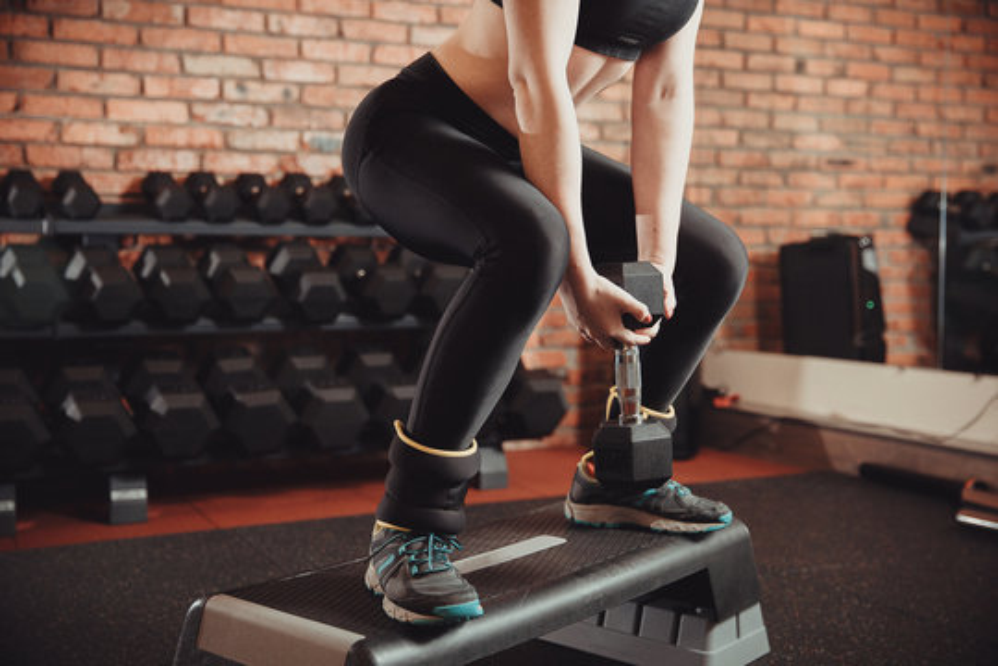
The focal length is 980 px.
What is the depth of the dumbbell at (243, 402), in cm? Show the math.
Edges: (216, 352), (278, 451)
Real size: about 34.6 cm
Size in pixels = sqrt((278 - 216)^2 + (451 - 352)^2) = 117 px
Depth = focal length * real size / size in pixels = 980 * 34.6 / 117 = 289.8 cm
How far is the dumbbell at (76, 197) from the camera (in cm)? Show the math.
Edges: (51, 197), (99, 197)
Real size: about 14.1 cm
Size in pixels = 99 - 51 = 48 px
Depth = focal length * real size / size in pixels = 980 * 14.1 / 48 = 287.9 cm
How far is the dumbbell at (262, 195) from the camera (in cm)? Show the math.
Edges: (239, 198), (289, 198)
Real size: about 15.9 cm
Size in pixels = 289 - 239 = 50 px
Depth = focal length * real size / size in pixels = 980 * 15.9 / 50 = 311.6 cm
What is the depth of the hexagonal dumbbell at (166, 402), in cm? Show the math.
Edges: (143, 358), (196, 457)
Real size: about 31.8 cm
Size in pixels = sqrt((196 - 143)^2 + (457 - 358)^2) = 112 px
Depth = focal length * real size / size in pixels = 980 * 31.8 / 112 = 278.2 cm
